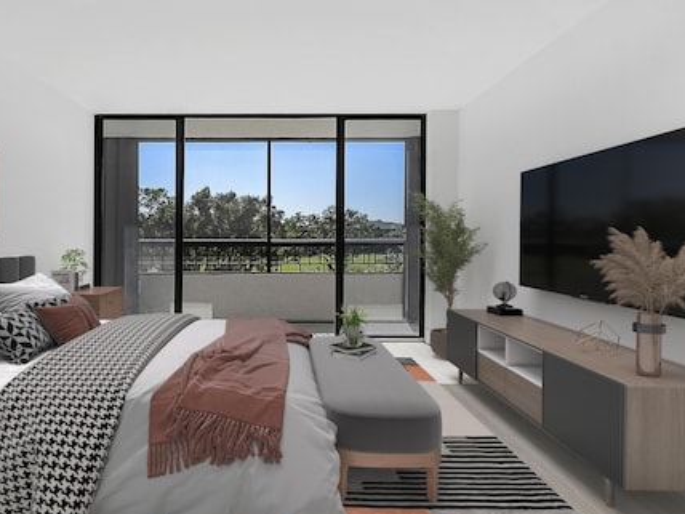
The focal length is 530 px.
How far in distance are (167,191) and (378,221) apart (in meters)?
2.50

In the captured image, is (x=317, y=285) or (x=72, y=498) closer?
(x=72, y=498)

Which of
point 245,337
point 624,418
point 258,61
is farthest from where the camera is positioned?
point 258,61

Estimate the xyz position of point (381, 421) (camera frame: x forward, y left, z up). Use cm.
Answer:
(228, -15, -69)

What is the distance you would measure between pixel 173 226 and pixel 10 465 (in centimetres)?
423

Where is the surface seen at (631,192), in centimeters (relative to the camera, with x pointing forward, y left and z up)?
(302, -152, 35)

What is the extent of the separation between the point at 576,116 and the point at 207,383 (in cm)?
299

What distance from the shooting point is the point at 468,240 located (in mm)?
5298

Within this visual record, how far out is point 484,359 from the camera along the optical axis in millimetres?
3850

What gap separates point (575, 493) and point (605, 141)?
2014mm

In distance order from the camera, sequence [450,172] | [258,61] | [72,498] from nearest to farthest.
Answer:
[72,498], [258,61], [450,172]

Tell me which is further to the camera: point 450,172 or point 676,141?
point 450,172

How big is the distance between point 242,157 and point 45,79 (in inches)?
97.1

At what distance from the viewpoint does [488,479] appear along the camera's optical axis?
2724mm

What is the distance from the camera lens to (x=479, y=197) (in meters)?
5.45

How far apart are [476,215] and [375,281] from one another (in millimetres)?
1535

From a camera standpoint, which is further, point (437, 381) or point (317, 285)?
point (317, 285)

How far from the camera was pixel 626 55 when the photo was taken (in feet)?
10.4

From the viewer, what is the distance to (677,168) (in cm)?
268

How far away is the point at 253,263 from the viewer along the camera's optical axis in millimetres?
6632

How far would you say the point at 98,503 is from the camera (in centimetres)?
193

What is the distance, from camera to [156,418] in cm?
199

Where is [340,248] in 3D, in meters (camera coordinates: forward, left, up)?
(6.05, 0.05, 0.09)
